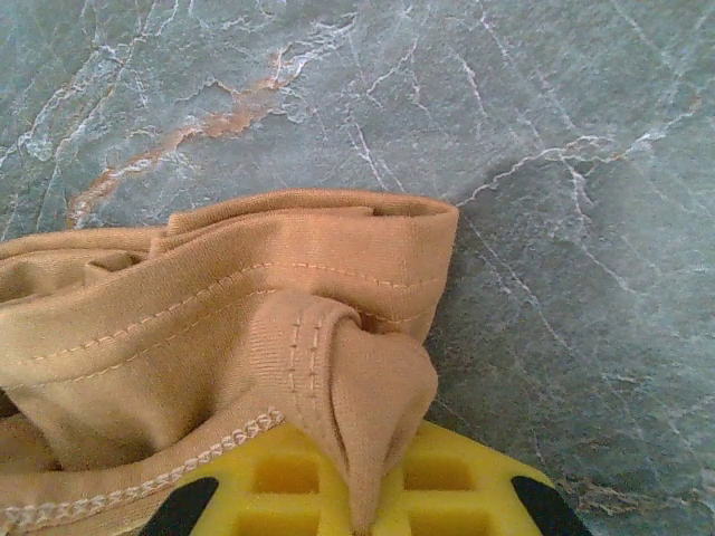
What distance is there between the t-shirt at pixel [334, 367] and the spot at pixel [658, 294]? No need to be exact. I'd say 6 cm.
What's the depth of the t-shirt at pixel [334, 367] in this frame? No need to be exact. That's 7 cm.
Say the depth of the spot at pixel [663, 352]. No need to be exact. Around 8 cm.
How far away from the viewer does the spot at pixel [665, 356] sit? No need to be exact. 8 cm.
